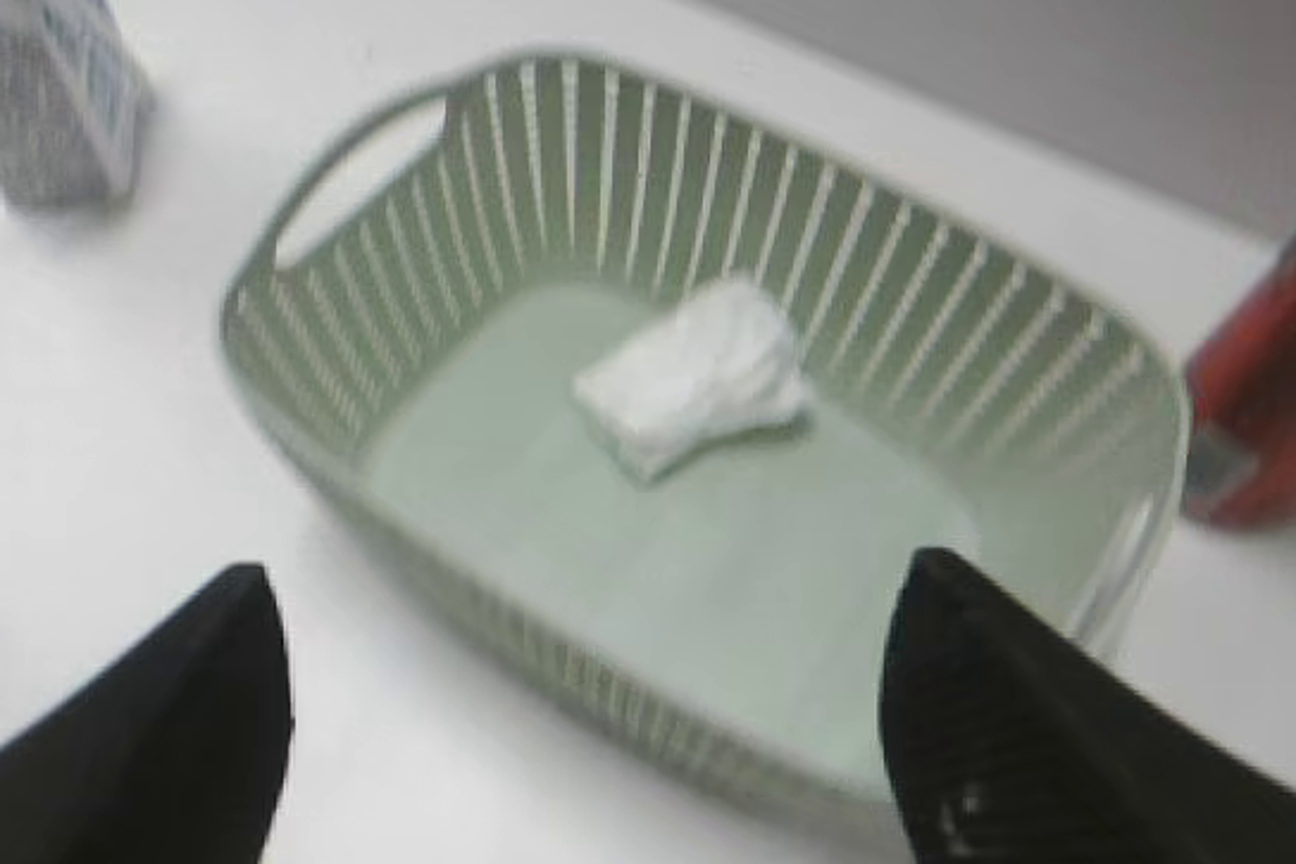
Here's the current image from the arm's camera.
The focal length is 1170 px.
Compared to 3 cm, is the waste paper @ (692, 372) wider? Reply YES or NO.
YES
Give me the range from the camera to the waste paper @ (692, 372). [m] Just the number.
0.333
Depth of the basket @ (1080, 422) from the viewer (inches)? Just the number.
11.4
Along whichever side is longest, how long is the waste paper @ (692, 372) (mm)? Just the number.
63
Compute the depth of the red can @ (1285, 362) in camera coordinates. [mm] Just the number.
293
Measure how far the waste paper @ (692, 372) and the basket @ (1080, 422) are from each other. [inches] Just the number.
4.1
